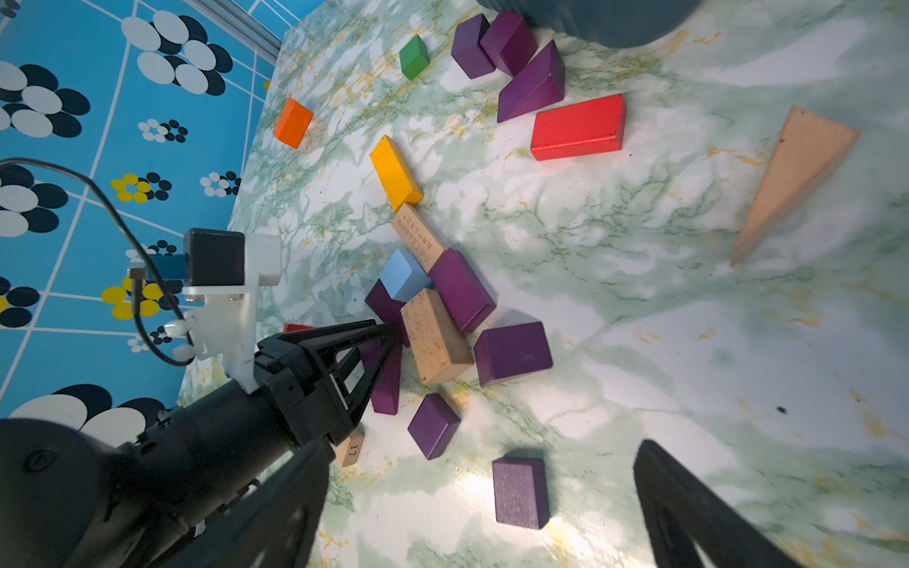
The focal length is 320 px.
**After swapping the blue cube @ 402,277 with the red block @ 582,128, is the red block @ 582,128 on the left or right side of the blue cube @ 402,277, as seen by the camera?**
left

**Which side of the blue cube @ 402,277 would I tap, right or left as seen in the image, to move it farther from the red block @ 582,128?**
right

